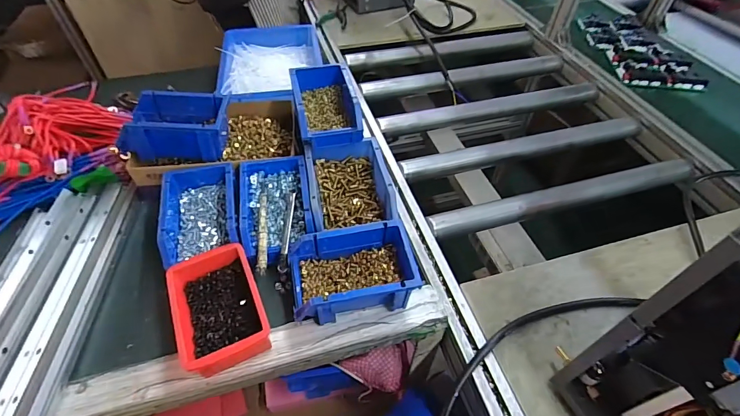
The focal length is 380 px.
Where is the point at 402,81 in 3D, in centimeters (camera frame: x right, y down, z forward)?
(8.2, -32.5, 97.1)

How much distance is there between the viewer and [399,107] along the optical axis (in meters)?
1.39

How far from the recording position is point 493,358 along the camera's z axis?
500mm

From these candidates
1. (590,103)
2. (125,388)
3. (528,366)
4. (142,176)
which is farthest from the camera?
(590,103)

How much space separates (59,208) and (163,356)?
317 mm

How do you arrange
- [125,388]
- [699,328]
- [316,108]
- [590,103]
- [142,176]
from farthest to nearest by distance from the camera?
[590,103] → [316,108] → [142,176] → [125,388] → [699,328]

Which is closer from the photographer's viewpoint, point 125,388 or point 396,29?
point 125,388

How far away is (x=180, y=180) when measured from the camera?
1.973ft

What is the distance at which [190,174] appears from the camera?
607 millimetres

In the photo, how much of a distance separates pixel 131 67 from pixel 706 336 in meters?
2.00

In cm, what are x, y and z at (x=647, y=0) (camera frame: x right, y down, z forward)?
(85.8, -64.2, 117.2)

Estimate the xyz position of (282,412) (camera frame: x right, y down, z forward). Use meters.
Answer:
(-0.176, 0.414, 0.766)

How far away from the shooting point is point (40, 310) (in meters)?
0.47

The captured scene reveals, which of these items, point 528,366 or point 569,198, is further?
point 569,198

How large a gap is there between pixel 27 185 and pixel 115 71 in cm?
126.9

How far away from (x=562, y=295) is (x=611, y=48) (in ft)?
2.77

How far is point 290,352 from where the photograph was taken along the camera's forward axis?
0.47 metres

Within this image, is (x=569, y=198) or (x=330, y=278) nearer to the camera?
(x=330, y=278)

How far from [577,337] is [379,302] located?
0.28 meters

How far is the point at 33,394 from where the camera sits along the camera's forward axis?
1.356 ft

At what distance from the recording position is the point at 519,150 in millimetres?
810

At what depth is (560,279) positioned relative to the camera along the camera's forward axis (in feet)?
1.93

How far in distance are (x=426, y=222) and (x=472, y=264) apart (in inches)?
27.44
